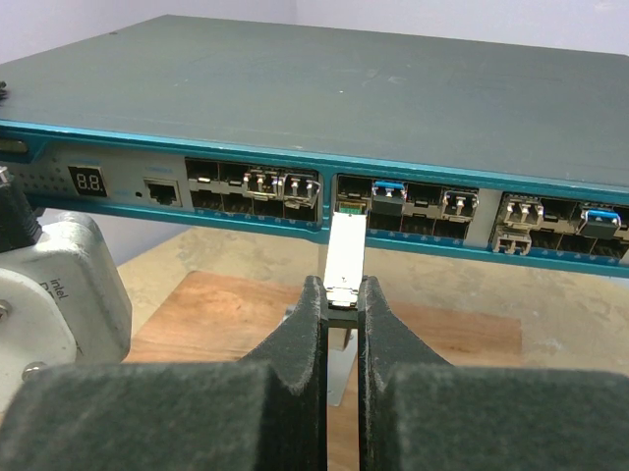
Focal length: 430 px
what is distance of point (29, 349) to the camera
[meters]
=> 0.111 m.
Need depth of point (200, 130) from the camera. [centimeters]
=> 18.7 cm.
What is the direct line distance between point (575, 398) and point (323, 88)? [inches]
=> 9.2 in.
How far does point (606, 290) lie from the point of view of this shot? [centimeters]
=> 49.4 cm.
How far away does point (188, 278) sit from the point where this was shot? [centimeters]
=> 60.2 cm.
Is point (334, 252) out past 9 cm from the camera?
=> Yes.
